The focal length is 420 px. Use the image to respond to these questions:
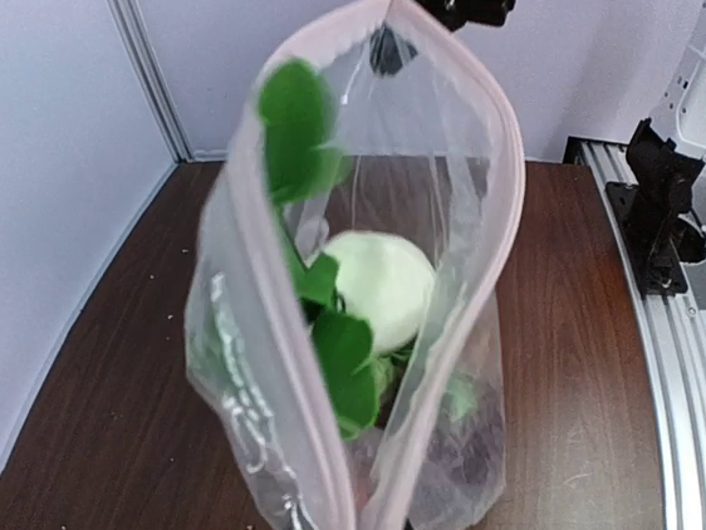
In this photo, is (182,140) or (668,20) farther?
(182,140)

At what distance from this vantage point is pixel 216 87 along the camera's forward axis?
2.155 ft

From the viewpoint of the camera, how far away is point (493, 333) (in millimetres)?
403

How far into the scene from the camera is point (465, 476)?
1.005 ft

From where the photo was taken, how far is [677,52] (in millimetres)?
453

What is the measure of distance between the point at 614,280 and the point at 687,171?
0.152 meters

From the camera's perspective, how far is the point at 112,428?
382 millimetres

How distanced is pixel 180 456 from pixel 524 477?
317mm

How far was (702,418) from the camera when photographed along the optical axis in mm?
298

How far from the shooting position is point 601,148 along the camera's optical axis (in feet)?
1.954

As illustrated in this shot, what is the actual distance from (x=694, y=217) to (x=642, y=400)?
12.30 inches

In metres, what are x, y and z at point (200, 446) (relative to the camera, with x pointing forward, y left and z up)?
(0.363, 0.147, -0.174)

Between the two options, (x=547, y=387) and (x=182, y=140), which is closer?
(x=547, y=387)

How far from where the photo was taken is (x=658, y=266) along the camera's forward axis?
1.349 ft

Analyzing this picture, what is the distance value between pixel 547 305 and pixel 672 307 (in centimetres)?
16.1

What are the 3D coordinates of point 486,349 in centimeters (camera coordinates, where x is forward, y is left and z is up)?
(38.8, -12.9, -8.1)

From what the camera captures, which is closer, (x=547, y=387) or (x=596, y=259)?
(x=547, y=387)

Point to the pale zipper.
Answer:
(511, 180)
